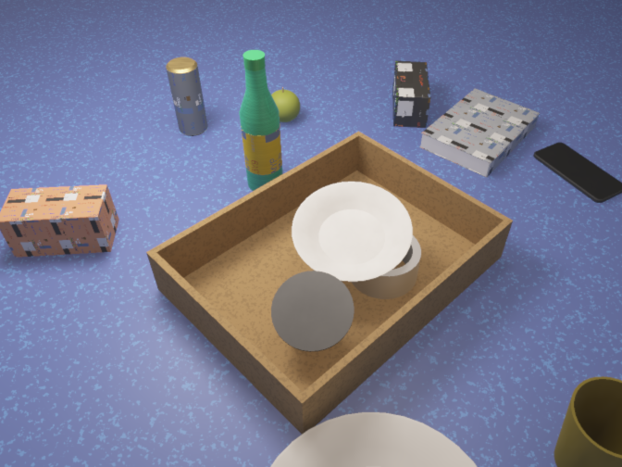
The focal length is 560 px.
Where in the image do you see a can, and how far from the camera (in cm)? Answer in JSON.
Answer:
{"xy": [187, 95], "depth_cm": 99.7}

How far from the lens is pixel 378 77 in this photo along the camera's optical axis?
1.211 metres

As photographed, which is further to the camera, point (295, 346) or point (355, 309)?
point (355, 309)

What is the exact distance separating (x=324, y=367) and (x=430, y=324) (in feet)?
0.514

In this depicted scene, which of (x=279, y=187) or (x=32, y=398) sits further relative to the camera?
(x=279, y=187)

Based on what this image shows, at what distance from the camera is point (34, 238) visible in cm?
82.2

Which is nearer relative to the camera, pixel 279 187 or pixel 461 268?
pixel 461 268

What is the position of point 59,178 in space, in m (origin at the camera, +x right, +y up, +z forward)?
(-0.422, 0.093, 0.976)

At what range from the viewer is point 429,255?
83.2cm

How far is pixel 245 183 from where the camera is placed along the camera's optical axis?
96.0 cm

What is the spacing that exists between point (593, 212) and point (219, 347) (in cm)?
62.9

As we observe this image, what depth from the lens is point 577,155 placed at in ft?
3.261

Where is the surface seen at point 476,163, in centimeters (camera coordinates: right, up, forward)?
(28.7, 12.1, 96.5)

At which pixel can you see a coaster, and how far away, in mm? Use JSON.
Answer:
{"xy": [312, 310], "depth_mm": 689}

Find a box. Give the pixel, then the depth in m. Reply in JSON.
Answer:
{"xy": [411, 94], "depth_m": 1.032}

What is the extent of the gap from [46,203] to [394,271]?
0.499 m

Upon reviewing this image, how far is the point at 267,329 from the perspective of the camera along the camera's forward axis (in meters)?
0.743

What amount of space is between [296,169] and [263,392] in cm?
34.8

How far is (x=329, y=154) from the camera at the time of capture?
0.898 meters

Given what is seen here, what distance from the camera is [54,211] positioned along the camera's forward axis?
80.9cm
